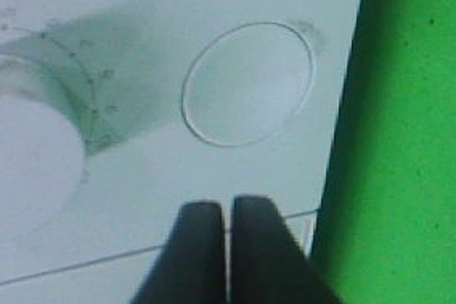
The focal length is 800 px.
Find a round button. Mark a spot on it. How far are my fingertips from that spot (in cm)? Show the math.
Where the fingertips would meet: at (211, 258), depth ≈ 12.0 cm
Round button: at (249, 84), depth ≈ 19.0 cm
Forward = object depth - fingertip depth = 19.0 - 12.0 = 7.0 cm
Right of the fingertips ≈ 0.9 cm
Down from the fingertips ≈ -2.3 cm
Total distance = √(forward² + right² + down²) = √(7.0² + 0.9² + (-2.3)²) = 7.4 cm
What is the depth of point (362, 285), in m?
0.231
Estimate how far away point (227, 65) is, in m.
0.185
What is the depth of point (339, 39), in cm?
19.4
